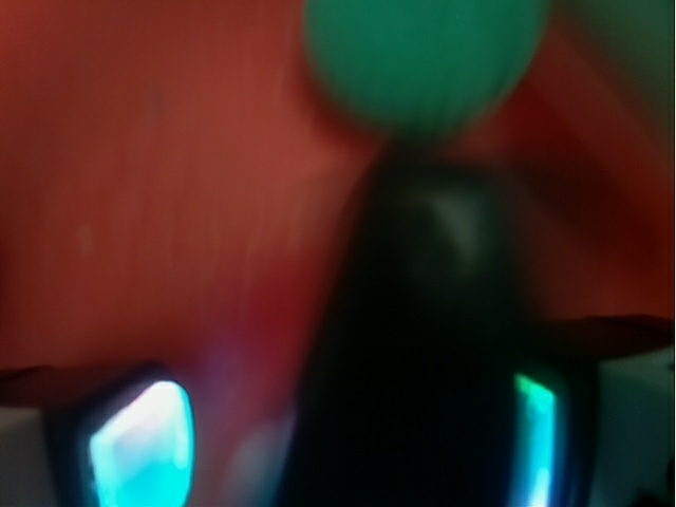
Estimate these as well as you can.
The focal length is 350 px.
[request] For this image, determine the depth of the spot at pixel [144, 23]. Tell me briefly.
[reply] Along the camera's viewing axis, the spot at pixel [144, 23] is 0.076 metres out.
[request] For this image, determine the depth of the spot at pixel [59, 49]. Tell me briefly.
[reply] Along the camera's viewing axis, the spot at pixel [59, 49] is 0.075 metres out.
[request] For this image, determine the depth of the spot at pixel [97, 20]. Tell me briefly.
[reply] Along the camera's viewing axis, the spot at pixel [97, 20] is 0.075 metres out.
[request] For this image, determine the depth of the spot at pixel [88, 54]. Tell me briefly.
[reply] Along the camera's viewing axis, the spot at pixel [88, 54] is 0.075 metres out.
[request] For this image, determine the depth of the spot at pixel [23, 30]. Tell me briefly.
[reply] Along the camera's viewing axis, the spot at pixel [23, 30] is 0.075 metres out.
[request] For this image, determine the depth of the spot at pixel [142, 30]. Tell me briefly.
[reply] Along the camera's viewing axis, the spot at pixel [142, 30] is 0.076 metres out.
